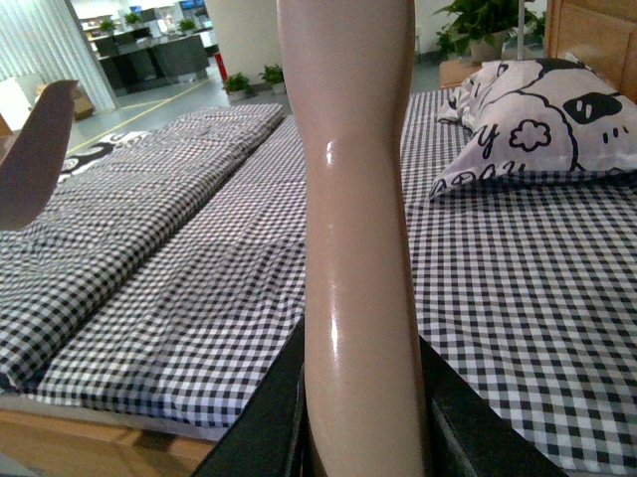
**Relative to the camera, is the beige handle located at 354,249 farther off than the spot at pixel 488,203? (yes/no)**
No

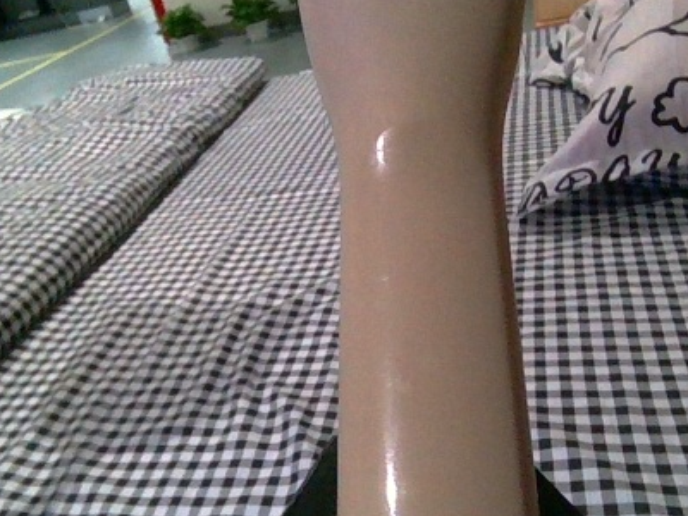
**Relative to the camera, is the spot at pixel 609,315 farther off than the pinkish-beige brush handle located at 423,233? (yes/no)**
Yes

